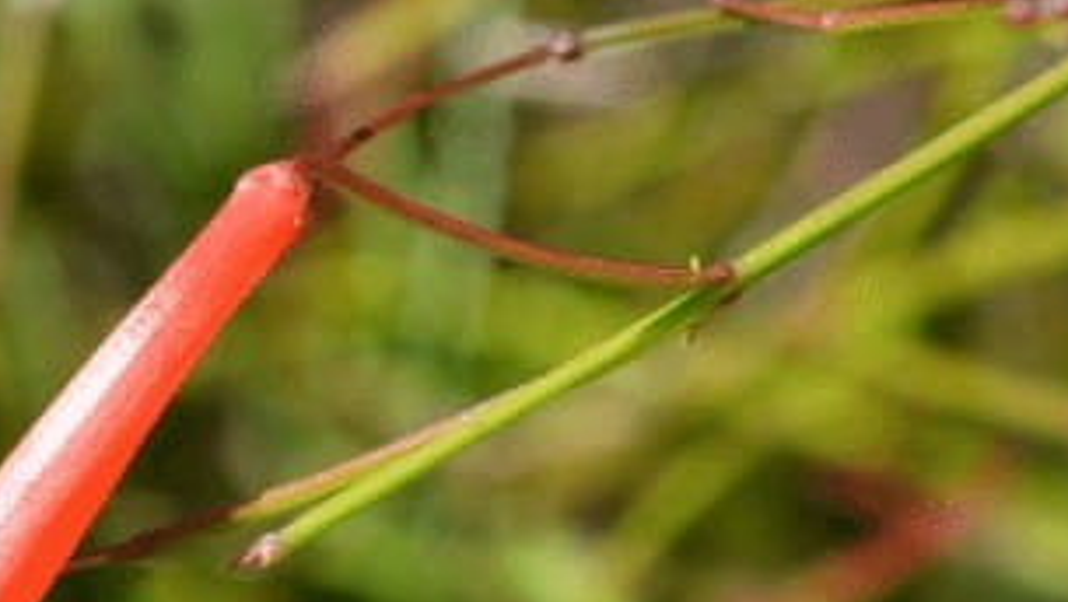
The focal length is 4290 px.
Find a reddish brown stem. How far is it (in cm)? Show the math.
Pixel: (516, 243)
Edge pixels: (309, 176), (730, 281)
Size in pixels = √((730 - 309)² + (281 - 176)²) = 434 px
Physical size ≈ 1.5 cm
Depth = focal length · physical size / size in pixels = 4290 · 1.5 / 434 = 14.8 cm
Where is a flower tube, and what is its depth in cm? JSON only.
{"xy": [50, 491], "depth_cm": 14.0}
